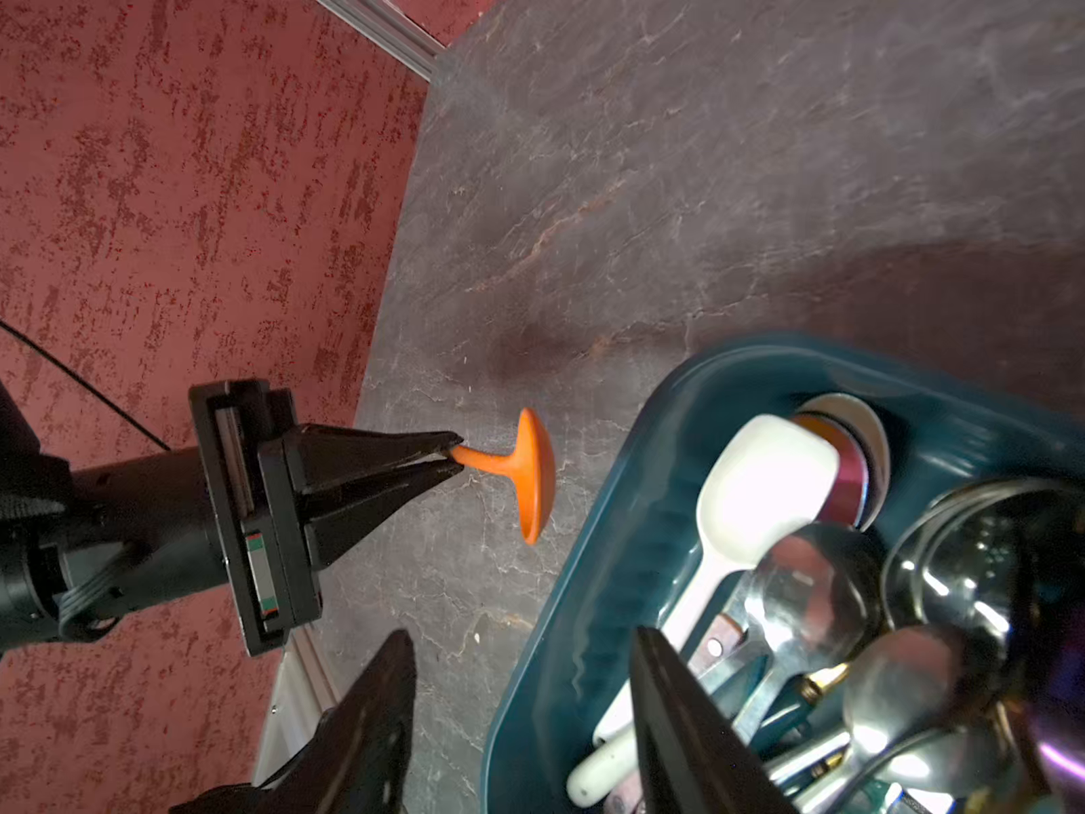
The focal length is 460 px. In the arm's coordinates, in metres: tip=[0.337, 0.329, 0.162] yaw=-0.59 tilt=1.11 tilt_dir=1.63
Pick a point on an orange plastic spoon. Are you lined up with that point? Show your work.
Orange plastic spoon: at (531, 464)
Where the gripper would land if it went straight down: (777, 621)
Error right in the picture ≈ -0.039 m
Error up in the picture ≈ 0.049 m
Picture right, in the arm's axes = (cos(yaw), sin(yaw)) = (cos(-0.59), sin(-0.59)) = (0.831, -0.556)
Picture up, in the arm's axes = (-sin(yaw), cos(yaw)) = (0.556, 0.831)
Move = error right × picture right + error up × picture up = -0.039 × (0.831, -0.556) + 0.049 × (0.556, 0.831) = (-0.005, 0.062) m
Target = tip + move = (0.337, 0.329) + (-0.005, 0.062) = (0.332, 0.391) m
Distance to move = √((-0.005)² + 0.062²) = 0.062 m
Lined up (within 0.02 m)? 0.062 ≥ 0.02, so no
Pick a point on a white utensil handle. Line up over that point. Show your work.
White utensil handle: at (712, 569)
Where the gripper would land if it went straight down: (777, 621)
Error right in the picture ≈ -0.027 m
Error up in the picture ≈ 0.017 m
Picture right, in the arm's axes = (cos(yaw), sin(yaw)) = (cos(-0.59), sin(-0.59)) = (0.831, -0.556)
Picture up, in the arm's axes = (-sin(yaw), cos(yaw)) = (0.556, 0.831)
Move = error right × picture right + error up × picture up = -0.027 × (0.831, -0.556) + 0.017 × (0.556, 0.831) = (-0.013, 0.029) m
Target = tip + move = (0.337, 0.329) + (-0.013, 0.029) = (0.324, 0.358) m
Distance to move = √((-0.013)² + 0.029²) = 0.032 m
Lined up to begin with (within 0.02 m)? 0.032 ≥ 0.02, so no
